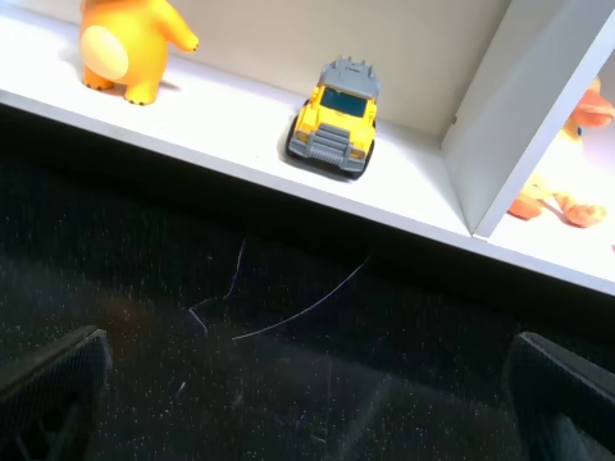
[request] Looking at the image, is the yellow truck situated on the gripper's left or right?
[reply] I'd say right.
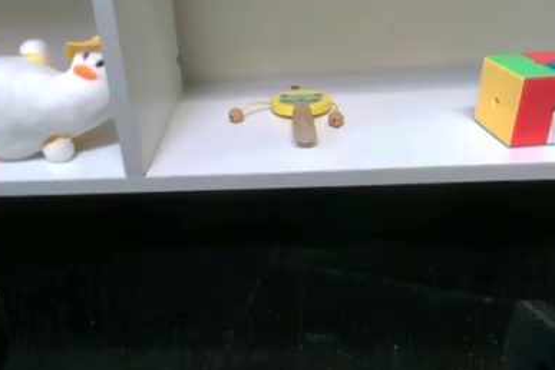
[request] Looking at the image, is the block toy at (538, 85) situated on the gripper's left or right?
[reply] I'd say right.
